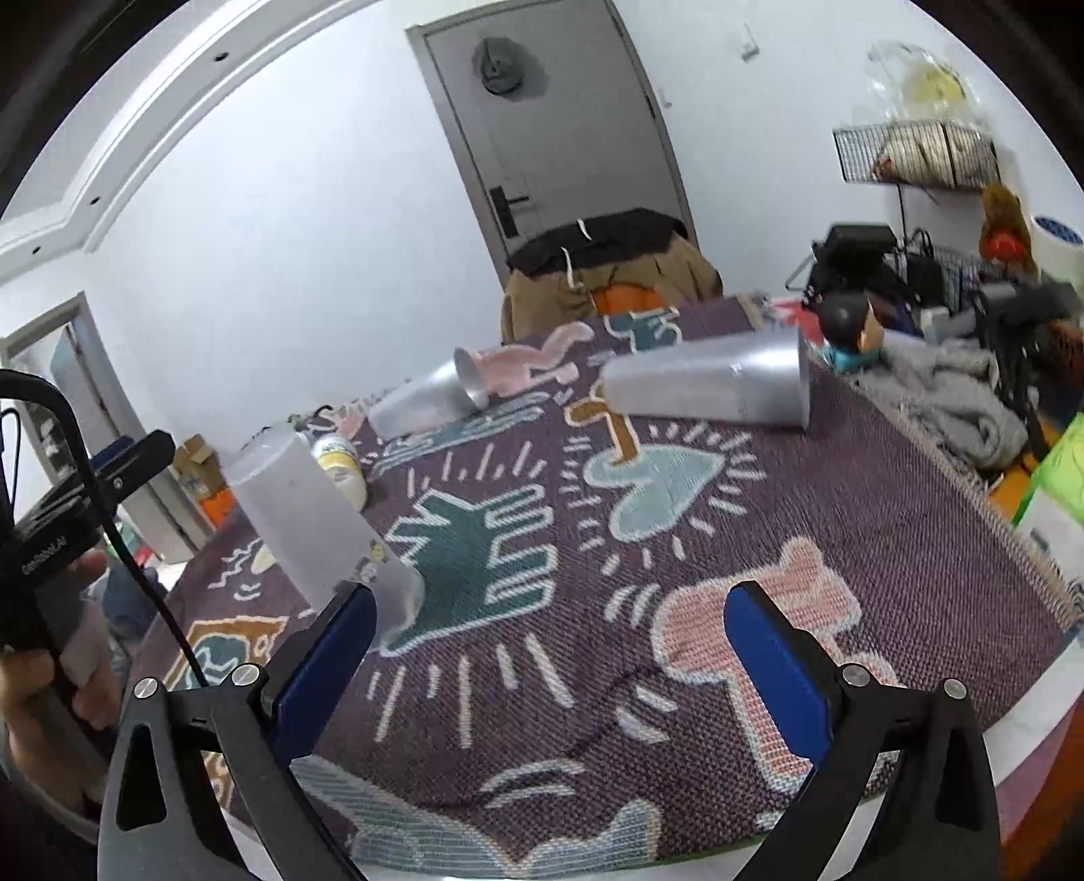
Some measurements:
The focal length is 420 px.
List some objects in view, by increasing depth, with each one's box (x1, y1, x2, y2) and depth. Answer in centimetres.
- patterned tablecloth: [170, 299, 1070, 877], 19.1 cm
- frosted plastic cup: [224, 424, 424, 640], 22.0 cm
- silver metallic cup: [601, 327, 810, 429], 27.7 cm
- cartoon figurine: [816, 293, 884, 373], 29.6 cm
- white plastic bottle: [312, 434, 367, 512], 41.1 cm
- silver metallic cup: [368, 348, 488, 441], 47.8 cm
- brown jacket: [501, 233, 723, 344], 93.6 cm
- cardboard box: [173, 434, 226, 501], 190.9 cm

